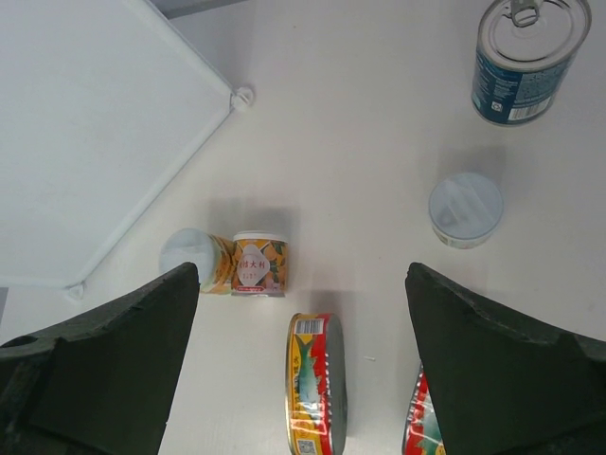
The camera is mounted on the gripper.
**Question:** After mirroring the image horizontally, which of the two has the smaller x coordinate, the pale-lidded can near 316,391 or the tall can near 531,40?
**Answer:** the tall can

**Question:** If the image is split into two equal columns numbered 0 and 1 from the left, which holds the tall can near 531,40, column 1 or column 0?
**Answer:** column 1

